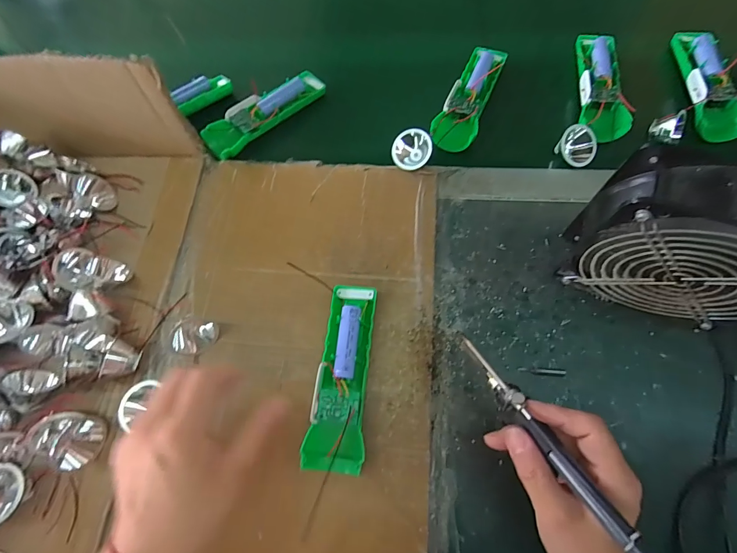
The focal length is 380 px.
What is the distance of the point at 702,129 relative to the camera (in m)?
0.37

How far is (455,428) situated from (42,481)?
352 millimetres

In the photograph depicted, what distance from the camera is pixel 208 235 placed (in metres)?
0.41

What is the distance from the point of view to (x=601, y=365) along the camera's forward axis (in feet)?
1.11

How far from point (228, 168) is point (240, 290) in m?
0.15

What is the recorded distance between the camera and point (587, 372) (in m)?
0.34

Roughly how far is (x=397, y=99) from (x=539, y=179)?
12.11 inches

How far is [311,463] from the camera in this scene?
30.2cm

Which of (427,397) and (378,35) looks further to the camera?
(378,35)

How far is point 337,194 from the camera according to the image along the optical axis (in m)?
0.41

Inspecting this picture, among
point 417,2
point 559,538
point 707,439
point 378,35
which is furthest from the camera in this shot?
point 378,35

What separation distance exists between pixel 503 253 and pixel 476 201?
6.5 centimetres

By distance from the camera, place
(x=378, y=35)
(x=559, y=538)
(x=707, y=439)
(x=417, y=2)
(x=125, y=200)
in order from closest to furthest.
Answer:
(x=559, y=538) → (x=707, y=439) → (x=125, y=200) → (x=417, y=2) → (x=378, y=35)

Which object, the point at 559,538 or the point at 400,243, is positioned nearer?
the point at 559,538

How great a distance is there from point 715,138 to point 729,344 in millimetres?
200

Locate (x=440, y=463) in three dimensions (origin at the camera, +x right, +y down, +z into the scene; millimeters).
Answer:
(62, 161, 324)

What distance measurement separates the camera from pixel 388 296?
0.37 meters

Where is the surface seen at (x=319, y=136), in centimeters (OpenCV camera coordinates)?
(-9.5, -27.3, 73.4)

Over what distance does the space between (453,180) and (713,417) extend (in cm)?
31.0

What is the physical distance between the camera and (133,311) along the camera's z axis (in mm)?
378

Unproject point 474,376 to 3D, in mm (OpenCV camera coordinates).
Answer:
(98, 92, 348)

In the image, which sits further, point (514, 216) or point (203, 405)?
point (514, 216)

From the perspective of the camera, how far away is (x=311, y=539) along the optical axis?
30.5 centimetres
